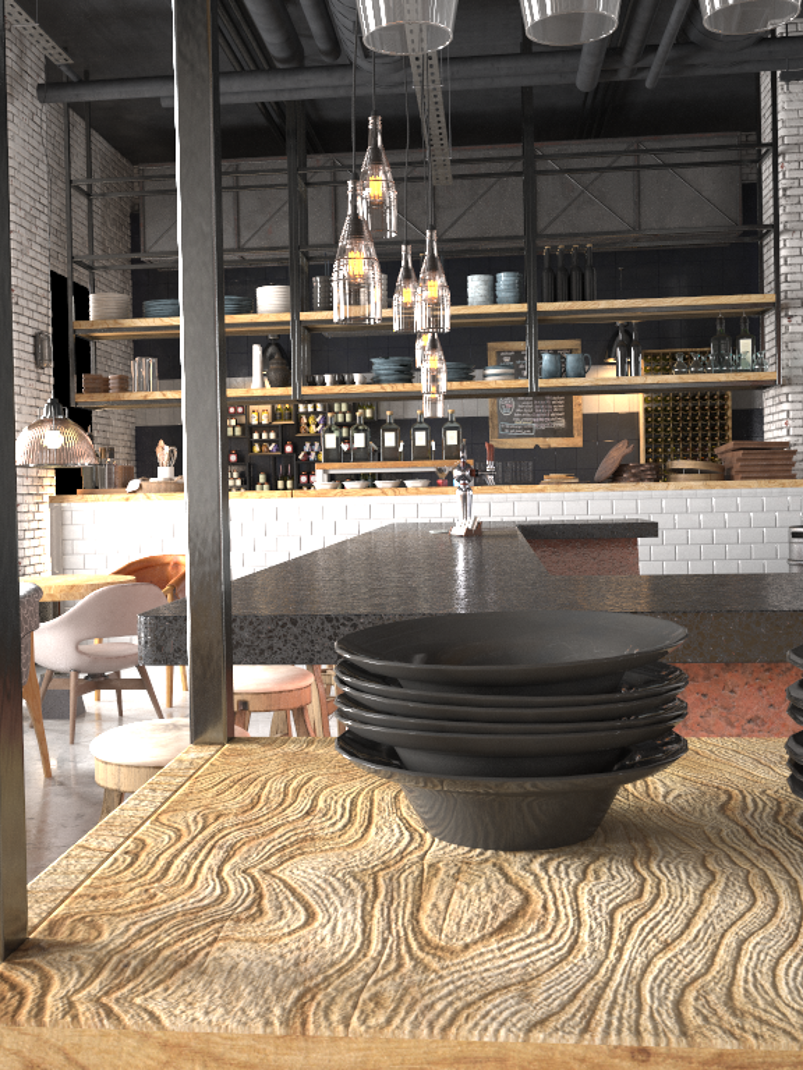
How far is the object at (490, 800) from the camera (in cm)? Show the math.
Edges: (336, 747), (688, 749)
Physical size ≈ 26.1 cm
Apparent size = √((688 − 336)² + (749 − 747)²) = 352 px
Focal length ≈ 1240 px
Distance from the camera = focal length × physical size / apparent size = 1240 × 26.1 / 352 = 91.9 cm
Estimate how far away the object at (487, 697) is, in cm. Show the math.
Edges: (337, 681), (686, 684)
Physical size ≈ 25.8 cm
Apparent size = √((686 − 337)² + (684 − 681)²) = 349 px
Distance from the camera = focal length × physical size / apparent size = 1240 × 25.8 / 349 = 91.7 cm
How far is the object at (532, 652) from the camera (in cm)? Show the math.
Edges: (336, 646), (677, 646)
Physical size ≈ 25.2 cm
Apparent size = 677 − 336 = 341 px
Distance from the camera = focal length × physical size / apparent size = 1240 × 25.2 / 341 = 91.6 cm
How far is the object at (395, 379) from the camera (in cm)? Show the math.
Edges: (372, 379), (412, 377)
Physical size ≈ 33.5 cm
Apparent size = √((412 − 372)² + (379 − 377)²) = 40 px
Distance from the camera = focal length × physical size / apparent size = 1240 × 33.5 / 40 = 1038.5 cm
